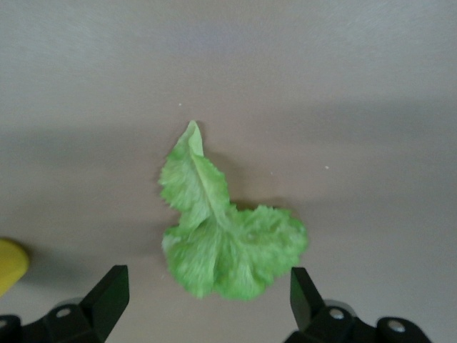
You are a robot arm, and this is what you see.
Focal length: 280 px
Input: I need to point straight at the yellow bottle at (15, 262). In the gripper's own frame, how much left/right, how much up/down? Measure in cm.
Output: Left 18.0cm / down 3.0cm
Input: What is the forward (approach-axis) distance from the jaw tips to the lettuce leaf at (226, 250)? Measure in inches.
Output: 3.1in
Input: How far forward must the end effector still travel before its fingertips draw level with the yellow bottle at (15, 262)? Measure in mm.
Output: 79mm
